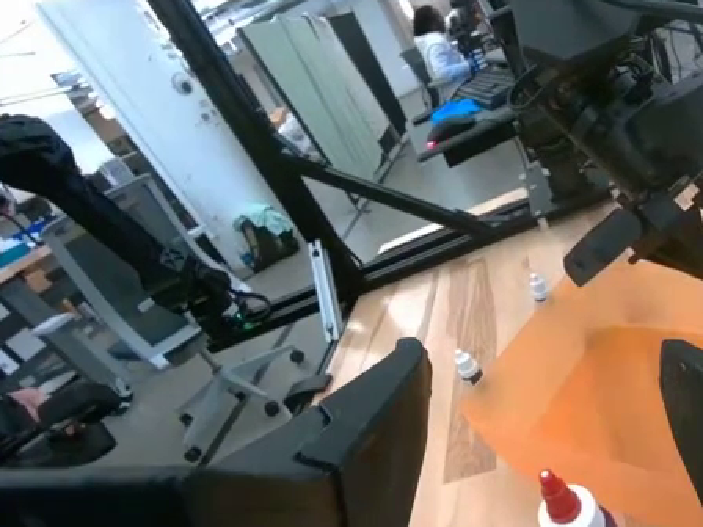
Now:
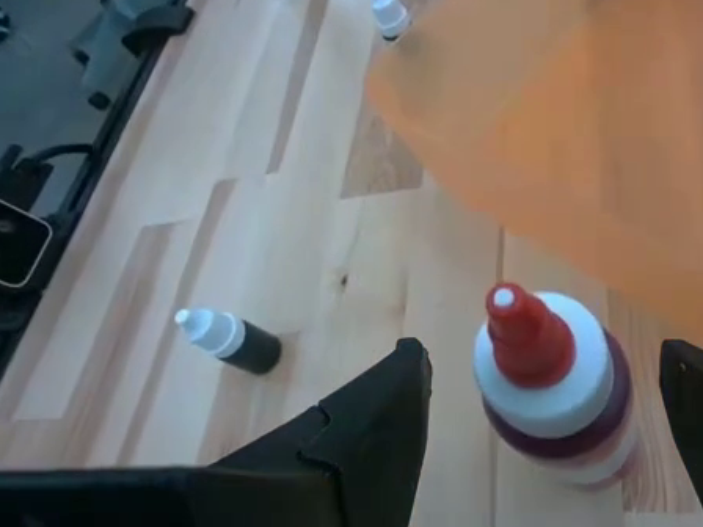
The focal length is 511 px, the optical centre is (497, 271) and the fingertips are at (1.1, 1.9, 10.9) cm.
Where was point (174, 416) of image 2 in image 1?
out of view
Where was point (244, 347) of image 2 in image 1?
out of view
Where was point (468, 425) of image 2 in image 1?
out of view
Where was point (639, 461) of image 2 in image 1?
out of view
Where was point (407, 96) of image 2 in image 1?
[483, 410]
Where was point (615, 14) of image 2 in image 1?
[604, 348]
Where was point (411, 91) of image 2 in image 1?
[486, 407]
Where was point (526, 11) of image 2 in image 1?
[548, 354]
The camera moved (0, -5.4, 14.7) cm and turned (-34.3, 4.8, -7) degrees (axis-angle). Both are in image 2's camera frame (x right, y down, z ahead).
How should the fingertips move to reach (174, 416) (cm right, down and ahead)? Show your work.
Match in image 1: out of view, so can't triangulate
Estimated depth ≈ 22.8 cm
Right of the camera ≈ -14.6 cm
Down from the camera ≈ 6.6 cm
Offset = (right, down, depth) − fingertips = (-14.6, 6.6, 22.8) − (1.1, 1.9, 10.9) = (-15.7, 4.7, 11.9) cm
Is that point where the fingertips would close? no
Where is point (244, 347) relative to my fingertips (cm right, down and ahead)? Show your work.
Match in image 1: out of view, so can't triangulate
Estimated depth ≈ 21.0 cm
Right of the camera = (x − centre x) × depth ÷ focal length = (244 − 497) × 21.0 ÷ 511 = -10.4 cm
Down from the camera = (y − centre y) × depth ÷ focal length = (347 − 271) × 21.0 ÷ 511 = 3.1 cm
Offset = (right, down, depth) − fingertips = (-10.4, 3.1, 21.0) − (1.1, 1.9, 10.9) = (-11.5, 1.2, 10.1) cm
Is that point where the fingertips would close? no
